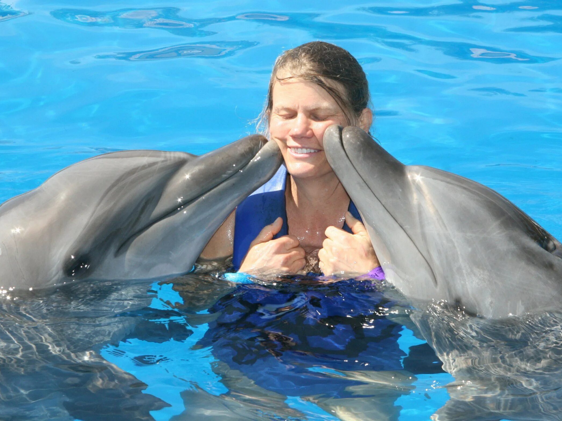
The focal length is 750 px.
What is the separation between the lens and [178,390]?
4432 mm

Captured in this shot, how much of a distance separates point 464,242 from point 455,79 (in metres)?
6.75

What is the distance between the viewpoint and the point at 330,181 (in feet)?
16.9

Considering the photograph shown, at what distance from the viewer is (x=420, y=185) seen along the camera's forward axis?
3.92 metres

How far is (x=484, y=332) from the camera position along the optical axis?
3.95m

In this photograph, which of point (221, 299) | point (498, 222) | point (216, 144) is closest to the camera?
point (498, 222)

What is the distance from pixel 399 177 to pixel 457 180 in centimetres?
30

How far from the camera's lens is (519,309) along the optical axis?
386 cm

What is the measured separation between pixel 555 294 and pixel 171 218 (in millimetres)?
2122

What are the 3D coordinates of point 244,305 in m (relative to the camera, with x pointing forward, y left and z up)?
(4.56, 0.22, -0.58)

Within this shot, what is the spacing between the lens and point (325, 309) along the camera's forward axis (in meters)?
4.45

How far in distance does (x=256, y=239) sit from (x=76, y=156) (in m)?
4.39

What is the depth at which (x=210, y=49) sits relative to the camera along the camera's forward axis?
10977 millimetres

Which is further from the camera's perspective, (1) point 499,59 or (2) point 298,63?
(1) point 499,59

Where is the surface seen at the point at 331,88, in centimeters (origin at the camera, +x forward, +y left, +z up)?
(485, -33, 79)

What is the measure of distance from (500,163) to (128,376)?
5.64 m

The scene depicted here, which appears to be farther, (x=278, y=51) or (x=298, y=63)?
(x=278, y=51)

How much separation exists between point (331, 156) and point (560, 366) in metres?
1.63

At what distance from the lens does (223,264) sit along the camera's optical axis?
5.00 m

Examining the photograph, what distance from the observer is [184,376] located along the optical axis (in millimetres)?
4443

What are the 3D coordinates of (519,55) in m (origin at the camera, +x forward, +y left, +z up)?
(10.63, -3.38, 2.21)

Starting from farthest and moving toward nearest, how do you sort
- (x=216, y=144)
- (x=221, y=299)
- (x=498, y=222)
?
(x=216, y=144) > (x=221, y=299) > (x=498, y=222)
